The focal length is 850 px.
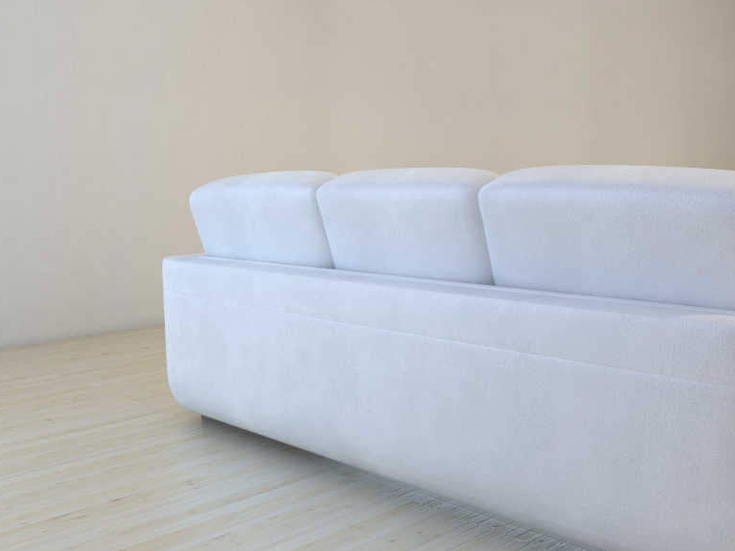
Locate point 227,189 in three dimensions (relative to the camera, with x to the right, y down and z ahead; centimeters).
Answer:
(-44, -27, 268)

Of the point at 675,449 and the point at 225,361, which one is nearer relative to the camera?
the point at 675,449

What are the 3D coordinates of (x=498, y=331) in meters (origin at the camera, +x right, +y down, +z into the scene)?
(0.29, 0.12, 1.87)

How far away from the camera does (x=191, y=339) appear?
109 inches

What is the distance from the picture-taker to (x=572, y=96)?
25.3 ft

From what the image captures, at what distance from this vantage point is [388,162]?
6.11m

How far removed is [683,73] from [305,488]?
27.0ft

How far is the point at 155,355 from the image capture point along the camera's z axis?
4.06 m

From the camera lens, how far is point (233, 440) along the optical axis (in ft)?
8.89

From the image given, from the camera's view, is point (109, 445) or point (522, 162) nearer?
point (109, 445)

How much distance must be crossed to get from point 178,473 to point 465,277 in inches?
40.1

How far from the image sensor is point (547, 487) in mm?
1808

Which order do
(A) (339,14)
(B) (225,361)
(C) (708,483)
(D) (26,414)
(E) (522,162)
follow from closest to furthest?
(C) (708,483)
(B) (225,361)
(D) (26,414)
(A) (339,14)
(E) (522,162)

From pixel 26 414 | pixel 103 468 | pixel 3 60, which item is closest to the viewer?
pixel 103 468

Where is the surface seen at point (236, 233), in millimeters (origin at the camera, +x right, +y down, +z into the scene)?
(-418, -135, 2715)

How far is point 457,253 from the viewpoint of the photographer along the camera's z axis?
208 centimetres

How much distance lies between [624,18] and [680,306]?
7266 millimetres

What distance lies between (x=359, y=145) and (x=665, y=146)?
4.51 meters

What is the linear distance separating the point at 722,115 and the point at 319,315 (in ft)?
29.4

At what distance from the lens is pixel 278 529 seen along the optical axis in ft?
6.61

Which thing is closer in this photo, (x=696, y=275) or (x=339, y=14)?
(x=696, y=275)

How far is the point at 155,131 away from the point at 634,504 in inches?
149

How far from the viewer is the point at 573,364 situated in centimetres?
174
